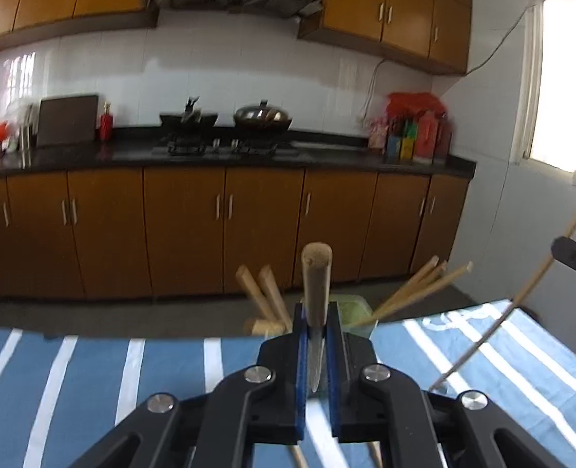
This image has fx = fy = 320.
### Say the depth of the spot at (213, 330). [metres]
1.435

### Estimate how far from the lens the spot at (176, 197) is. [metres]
1.369

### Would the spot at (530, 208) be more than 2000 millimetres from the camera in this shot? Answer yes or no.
No.

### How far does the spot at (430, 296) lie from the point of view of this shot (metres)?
1.866

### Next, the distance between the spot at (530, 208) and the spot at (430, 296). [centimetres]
85.3

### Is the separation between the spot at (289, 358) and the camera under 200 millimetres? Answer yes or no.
Yes.

